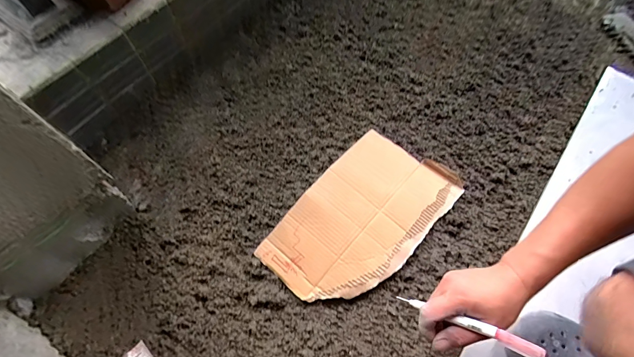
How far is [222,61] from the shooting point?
766 mm

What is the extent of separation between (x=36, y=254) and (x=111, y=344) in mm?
170

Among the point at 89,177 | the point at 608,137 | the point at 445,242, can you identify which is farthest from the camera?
the point at 608,137

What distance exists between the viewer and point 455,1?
0.85 m

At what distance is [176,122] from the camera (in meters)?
0.70

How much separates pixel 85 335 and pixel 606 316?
652 millimetres

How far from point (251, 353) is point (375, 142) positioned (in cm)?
43.0

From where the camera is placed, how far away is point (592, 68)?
0.77 meters

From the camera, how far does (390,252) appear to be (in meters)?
0.55

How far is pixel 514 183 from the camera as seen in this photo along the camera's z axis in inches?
24.96

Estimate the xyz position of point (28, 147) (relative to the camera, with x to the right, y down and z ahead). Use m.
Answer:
(-0.315, -0.033, 0.381)

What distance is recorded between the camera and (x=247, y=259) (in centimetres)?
57.6

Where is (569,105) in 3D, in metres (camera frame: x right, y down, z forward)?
(0.566, -0.164, 0.721)

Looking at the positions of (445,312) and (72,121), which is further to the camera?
(72,121)

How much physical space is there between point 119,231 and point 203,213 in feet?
0.46

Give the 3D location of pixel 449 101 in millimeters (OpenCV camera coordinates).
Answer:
(293, -170, 725)

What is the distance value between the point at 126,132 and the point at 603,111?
1.01 meters

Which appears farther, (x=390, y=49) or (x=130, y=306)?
(x=390, y=49)

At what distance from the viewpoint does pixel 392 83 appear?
74.2 cm

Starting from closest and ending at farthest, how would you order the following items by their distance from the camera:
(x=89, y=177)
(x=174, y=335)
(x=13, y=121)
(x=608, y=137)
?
(x=13, y=121), (x=89, y=177), (x=174, y=335), (x=608, y=137)

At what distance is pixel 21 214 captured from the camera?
0.42 metres

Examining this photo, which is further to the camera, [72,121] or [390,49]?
[390,49]

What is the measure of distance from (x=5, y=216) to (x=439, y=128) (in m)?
0.70
